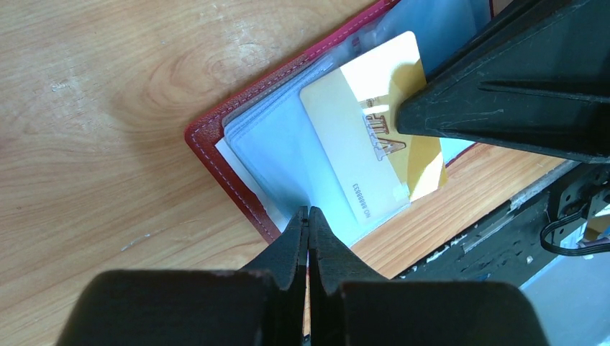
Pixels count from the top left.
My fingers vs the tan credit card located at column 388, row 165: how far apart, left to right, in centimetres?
Around 4.0cm to the right.
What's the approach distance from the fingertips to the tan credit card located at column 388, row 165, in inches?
About 0.8in along the axis.
